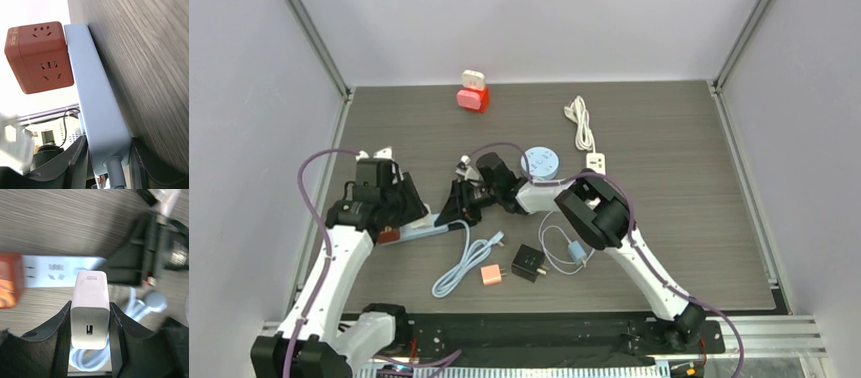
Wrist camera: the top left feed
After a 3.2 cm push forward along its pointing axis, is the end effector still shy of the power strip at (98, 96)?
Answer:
no
